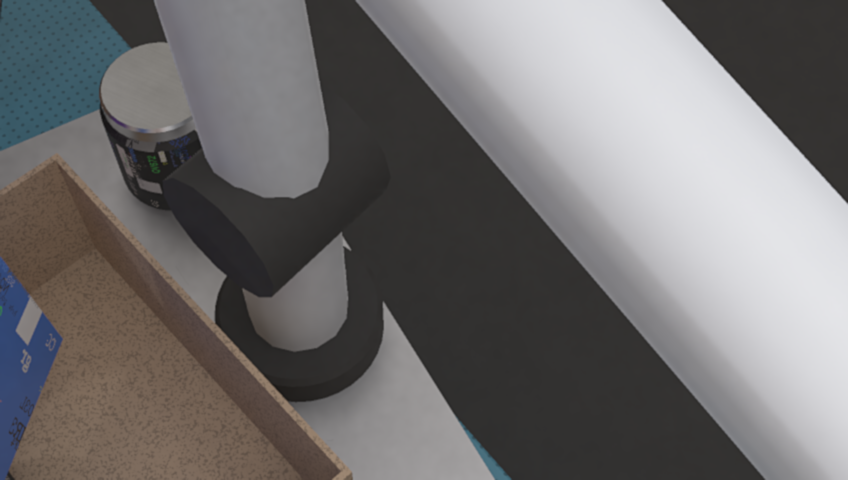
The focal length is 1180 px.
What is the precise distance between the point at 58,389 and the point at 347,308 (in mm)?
210

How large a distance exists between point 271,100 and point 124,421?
332 mm

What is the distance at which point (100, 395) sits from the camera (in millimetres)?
828

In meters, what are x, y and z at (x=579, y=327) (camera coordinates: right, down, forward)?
(0.203, 0.114, 1.547)

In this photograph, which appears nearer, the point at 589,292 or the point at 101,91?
the point at 101,91

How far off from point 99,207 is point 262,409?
0.169 metres

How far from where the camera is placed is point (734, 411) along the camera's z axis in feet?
1.074

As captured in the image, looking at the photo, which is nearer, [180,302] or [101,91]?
[180,302]

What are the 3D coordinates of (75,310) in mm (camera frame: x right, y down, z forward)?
(-254, 51, 861)

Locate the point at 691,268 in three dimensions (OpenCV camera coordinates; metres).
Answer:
(0.072, 0.008, 0.319)

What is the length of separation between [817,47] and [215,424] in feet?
4.236

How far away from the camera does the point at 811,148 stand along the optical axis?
169.6 centimetres

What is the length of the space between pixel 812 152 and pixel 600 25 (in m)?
1.457

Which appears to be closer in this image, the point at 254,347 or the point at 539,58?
the point at 539,58

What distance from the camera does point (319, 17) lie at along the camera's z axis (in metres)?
1.808

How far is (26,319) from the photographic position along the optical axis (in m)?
0.719

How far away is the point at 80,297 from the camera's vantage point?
86.6 centimetres

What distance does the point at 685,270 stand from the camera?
0.320m

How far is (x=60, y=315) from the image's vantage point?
859 millimetres

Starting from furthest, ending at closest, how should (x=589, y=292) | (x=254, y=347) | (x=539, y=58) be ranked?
(x=589, y=292), (x=254, y=347), (x=539, y=58)

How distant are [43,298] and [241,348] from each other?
0.542 ft

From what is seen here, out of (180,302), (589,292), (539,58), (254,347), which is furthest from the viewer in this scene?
(589,292)

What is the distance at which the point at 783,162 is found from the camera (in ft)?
1.066
